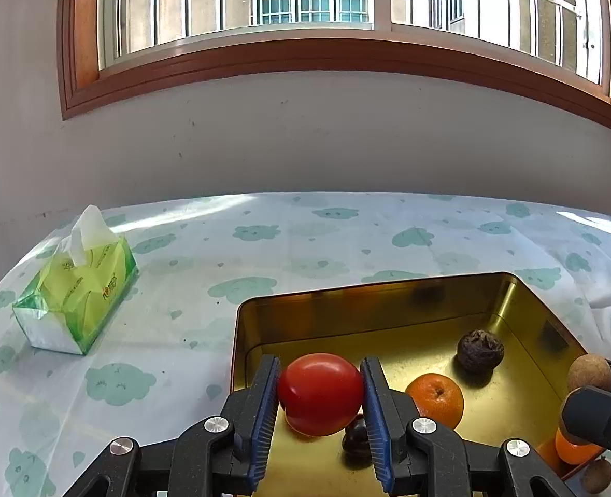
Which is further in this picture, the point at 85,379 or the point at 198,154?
the point at 198,154

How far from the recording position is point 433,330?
0.250 meters

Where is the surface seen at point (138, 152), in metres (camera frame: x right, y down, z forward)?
(-0.377, -0.225, 0.630)

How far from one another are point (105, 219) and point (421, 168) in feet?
2.047

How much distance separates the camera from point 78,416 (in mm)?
175

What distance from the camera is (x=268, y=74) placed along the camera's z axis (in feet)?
1.813

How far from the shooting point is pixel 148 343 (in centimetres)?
24.8

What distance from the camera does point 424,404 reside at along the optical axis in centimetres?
15.9

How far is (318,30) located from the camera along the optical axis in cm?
56.7

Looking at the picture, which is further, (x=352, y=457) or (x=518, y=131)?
(x=518, y=131)

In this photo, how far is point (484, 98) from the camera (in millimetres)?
533

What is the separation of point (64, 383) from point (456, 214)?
21.71 inches

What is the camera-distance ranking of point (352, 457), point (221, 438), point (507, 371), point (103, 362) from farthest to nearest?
1. point (103, 362)
2. point (507, 371)
3. point (352, 457)
4. point (221, 438)

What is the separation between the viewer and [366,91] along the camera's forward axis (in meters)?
0.558

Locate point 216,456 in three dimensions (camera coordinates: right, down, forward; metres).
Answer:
(-0.023, 0.052, 0.066)

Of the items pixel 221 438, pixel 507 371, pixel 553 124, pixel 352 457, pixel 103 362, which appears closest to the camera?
pixel 221 438

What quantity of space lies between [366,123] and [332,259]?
1.173ft

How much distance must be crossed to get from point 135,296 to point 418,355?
287 mm

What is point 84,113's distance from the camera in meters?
0.580

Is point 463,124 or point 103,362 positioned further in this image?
point 463,124

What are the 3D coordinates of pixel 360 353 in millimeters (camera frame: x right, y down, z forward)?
(42, 80, 233)

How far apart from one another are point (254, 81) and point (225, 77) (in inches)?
2.33

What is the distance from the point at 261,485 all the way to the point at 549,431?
20.1 centimetres
